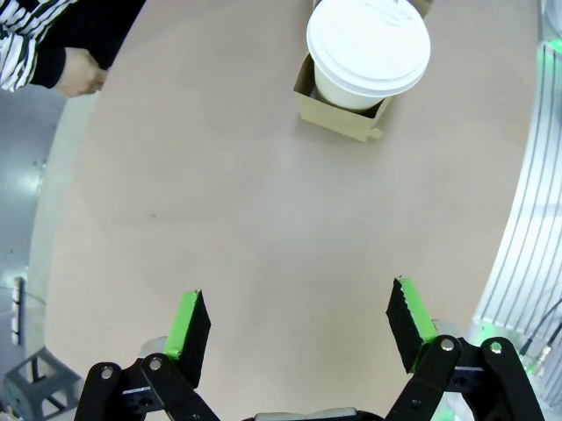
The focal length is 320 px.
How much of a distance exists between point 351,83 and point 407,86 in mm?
40

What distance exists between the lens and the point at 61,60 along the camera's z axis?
368 mm

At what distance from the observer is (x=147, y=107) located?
0.401m

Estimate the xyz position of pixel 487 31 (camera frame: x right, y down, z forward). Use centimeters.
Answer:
(29.8, -26.5, 33.3)

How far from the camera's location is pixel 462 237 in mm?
346

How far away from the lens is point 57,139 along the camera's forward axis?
1.363 m

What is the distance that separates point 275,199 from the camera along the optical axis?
377mm

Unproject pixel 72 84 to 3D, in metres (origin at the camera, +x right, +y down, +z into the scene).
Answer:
(-0.338, -0.212, 0.409)

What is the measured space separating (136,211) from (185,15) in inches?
11.72

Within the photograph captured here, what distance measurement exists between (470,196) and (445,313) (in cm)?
14.8

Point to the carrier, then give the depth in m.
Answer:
(338, 118), 0.308 m

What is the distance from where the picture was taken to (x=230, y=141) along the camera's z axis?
384mm

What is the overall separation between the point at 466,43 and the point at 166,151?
1.435ft

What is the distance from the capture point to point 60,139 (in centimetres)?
136.1

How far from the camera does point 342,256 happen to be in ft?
1.204

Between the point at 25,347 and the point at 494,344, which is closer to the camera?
the point at 494,344

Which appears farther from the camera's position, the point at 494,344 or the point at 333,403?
the point at 333,403

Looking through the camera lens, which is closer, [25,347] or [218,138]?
[218,138]
